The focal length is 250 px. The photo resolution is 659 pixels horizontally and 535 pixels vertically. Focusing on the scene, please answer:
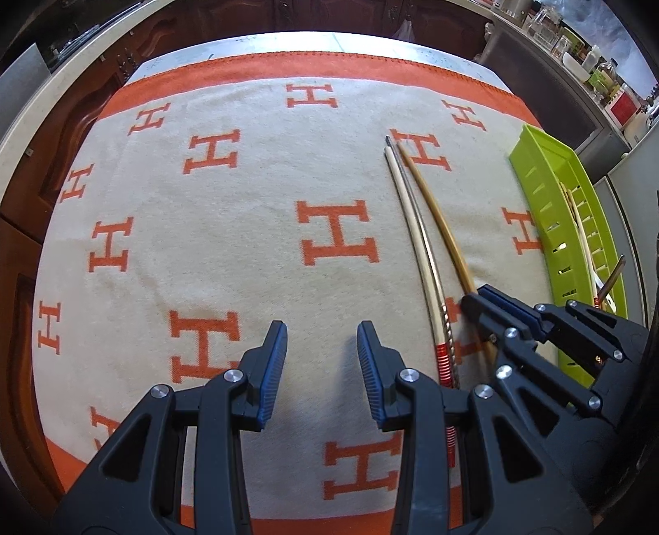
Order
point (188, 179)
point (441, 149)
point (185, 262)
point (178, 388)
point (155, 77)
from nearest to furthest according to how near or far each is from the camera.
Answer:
point (178, 388) < point (185, 262) < point (188, 179) < point (441, 149) < point (155, 77)

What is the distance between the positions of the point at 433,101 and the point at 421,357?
0.259 m

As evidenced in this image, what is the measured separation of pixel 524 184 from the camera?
19.1 cm

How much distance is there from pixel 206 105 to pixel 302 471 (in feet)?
1.007

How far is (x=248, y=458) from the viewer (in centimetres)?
10.9

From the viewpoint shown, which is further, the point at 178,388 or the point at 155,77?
the point at 155,77

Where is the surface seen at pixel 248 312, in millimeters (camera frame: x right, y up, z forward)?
(-42, -31, 139)

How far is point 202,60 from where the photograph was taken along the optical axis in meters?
0.243

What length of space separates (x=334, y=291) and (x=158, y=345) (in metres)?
0.116

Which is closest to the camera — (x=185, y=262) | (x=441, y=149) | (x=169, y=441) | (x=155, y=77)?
(x=169, y=441)

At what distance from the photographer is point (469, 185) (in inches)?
7.28

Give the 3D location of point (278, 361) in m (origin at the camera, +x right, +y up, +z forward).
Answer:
(-0.019, -0.043, 0.099)

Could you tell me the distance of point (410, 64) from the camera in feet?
0.833

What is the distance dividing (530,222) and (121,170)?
0.387 metres

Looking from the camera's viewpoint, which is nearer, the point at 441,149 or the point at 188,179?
the point at 188,179

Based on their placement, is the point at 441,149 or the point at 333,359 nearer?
the point at 333,359

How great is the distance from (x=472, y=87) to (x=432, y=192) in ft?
0.822

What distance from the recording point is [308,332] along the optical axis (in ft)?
0.453

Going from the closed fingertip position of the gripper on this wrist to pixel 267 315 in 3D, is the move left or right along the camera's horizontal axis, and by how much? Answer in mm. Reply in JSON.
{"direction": "left", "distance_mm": 31}

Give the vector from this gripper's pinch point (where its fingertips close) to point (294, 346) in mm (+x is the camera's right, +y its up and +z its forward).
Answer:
(-16, -14, 4)

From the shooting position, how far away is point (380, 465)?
0.364 ft

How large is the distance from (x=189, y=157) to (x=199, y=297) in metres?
0.117

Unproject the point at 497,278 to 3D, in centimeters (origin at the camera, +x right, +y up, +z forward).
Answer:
(13.1, -1.5, 15.8)

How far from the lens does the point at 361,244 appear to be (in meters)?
0.158

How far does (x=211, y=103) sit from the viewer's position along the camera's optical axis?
0.655 feet

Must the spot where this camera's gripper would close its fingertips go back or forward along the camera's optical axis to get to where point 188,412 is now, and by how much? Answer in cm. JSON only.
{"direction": "back", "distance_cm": 6.7}

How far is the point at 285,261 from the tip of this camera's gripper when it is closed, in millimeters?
45
